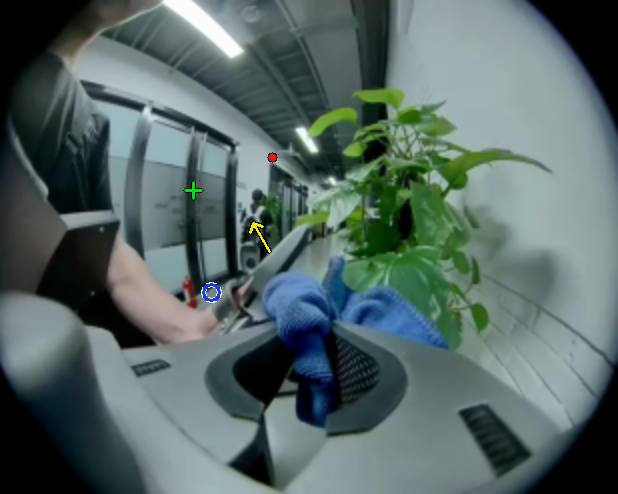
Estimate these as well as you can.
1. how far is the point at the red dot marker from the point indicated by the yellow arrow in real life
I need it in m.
About 2.26 meters.
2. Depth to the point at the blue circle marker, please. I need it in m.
About 2.16 meters.
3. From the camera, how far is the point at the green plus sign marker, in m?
About 1.81 meters.
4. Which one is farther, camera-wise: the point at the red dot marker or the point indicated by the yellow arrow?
The point at the red dot marker.
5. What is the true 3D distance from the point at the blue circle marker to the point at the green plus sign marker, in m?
About 1.69 meters.
